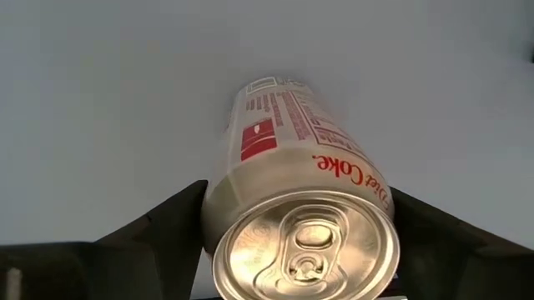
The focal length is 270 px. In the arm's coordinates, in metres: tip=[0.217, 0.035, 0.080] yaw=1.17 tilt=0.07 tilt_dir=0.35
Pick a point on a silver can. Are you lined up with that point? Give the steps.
Silver can: at (301, 241)
Where the gripper would land: (296, 197)
Error right in the image ≈ -0.004 m
Error up in the image ≈ 0.007 m (measured parallel to the ground, though from here the point appears below the landing spot)
Image right, in the arm's axes = (cos(yaw), sin(yaw)) = (cos(1.17), sin(1.17)) = (0.390, 0.921)
Image up, in the arm's axes = (-sin(yaw), cos(yaw)) = (-0.921, 0.390)
Move = error right * image right + error up * image up = -0.004 * (0.390, 0.921) + 0.007 * (-0.921, 0.390) = (-0.008, -0.001) m
Goal = tip + move = (0.217, 0.035) + (-0.008, -0.001) = (0.209, 0.034) m
Length of the move = sqrt((-0.008)^2 + (-0.001)^2) = 0.008 m
Lined up (within 0.02 m)? 0.008 < 0.02, so yes
